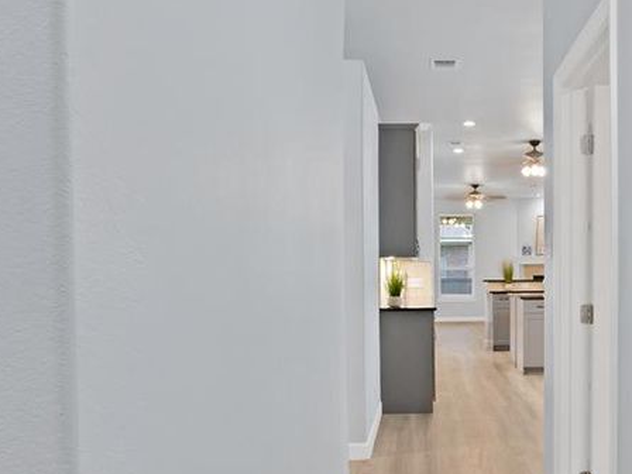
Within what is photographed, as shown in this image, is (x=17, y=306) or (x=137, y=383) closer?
(x=17, y=306)

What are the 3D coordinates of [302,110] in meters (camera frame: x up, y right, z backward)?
(0.39, -0.03, -2.28)

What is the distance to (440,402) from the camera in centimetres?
624

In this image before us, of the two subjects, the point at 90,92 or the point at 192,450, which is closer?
the point at 90,92

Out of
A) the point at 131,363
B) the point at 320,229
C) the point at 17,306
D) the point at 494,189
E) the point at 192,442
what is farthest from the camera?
the point at 494,189

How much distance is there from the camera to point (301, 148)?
7.39ft

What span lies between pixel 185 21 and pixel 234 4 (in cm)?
33

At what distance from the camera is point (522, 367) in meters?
7.78

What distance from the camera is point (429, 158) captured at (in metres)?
7.89

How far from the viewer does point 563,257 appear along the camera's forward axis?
9.59ft

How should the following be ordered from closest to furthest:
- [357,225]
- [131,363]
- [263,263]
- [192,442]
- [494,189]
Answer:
[131,363], [192,442], [263,263], [357,225], [494,189]

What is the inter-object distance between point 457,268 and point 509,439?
10.3 metres

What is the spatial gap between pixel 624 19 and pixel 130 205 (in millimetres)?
1599

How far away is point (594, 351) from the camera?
2862 millimetres

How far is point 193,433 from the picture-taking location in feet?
4.07

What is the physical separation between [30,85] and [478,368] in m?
7.90

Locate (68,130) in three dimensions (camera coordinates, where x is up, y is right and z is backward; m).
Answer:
(0.12, -0.27, -0.86)

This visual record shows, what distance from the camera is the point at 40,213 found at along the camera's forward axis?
85cm

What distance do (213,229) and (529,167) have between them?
764 centimetres

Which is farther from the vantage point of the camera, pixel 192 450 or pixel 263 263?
pixel 263 263

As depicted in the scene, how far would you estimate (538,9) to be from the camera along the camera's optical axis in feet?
13.9

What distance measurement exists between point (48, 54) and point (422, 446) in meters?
4.32

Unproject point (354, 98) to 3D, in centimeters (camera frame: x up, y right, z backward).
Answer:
(87, 26, -451)
